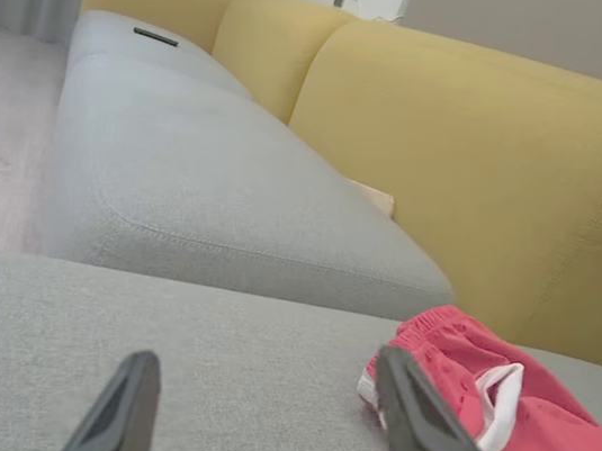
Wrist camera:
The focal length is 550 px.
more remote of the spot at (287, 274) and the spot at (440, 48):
The spot at (440, 48).
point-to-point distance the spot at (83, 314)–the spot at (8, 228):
96 cm.
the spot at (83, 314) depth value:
33 cm.
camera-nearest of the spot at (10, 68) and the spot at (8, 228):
The spot at (8, 228).
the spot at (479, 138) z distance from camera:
97 cm.
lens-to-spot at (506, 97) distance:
96 cm.
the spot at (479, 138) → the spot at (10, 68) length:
224 cm.
